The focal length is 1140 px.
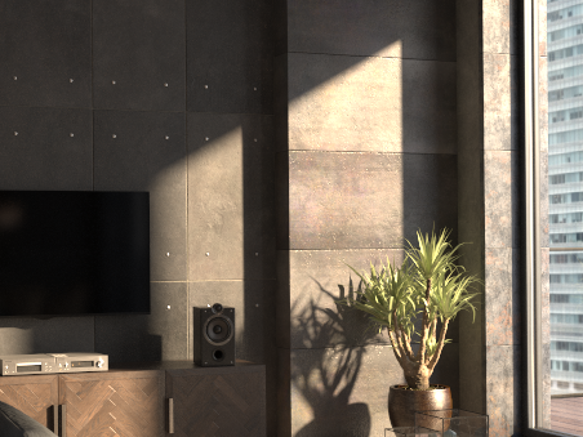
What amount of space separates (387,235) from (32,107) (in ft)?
7.65

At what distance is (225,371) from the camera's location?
6.34 m

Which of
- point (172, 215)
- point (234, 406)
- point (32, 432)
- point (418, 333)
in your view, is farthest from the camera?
point (418, 333)

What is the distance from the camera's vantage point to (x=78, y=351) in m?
6.50

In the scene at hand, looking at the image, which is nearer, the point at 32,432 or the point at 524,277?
the point at 32,432

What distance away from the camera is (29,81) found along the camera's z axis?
6.43m

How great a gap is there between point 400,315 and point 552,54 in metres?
1.81

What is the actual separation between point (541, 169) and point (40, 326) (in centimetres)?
316

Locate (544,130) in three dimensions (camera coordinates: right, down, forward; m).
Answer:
(1.52, -0.53, 7.08)

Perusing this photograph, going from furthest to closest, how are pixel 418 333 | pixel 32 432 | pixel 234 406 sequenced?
pixel 418 333
pixel 234 406
pixel 32 432

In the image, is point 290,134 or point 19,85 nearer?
point 19,85

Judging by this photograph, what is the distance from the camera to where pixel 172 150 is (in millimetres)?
6794

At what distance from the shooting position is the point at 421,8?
735cm

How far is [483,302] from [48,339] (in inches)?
105

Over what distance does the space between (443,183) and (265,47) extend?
1436 mm

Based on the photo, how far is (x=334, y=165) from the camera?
7.05 m

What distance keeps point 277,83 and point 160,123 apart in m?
0.80

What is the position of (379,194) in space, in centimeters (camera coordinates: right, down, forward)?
(54, -15, 718)

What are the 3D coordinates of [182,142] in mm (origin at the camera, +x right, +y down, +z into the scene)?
(-656, -457, 6824)

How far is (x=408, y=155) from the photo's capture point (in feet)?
23.9

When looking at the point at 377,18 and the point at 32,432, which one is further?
the point at 377,18

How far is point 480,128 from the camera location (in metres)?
7.16

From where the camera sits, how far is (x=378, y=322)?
7.15m
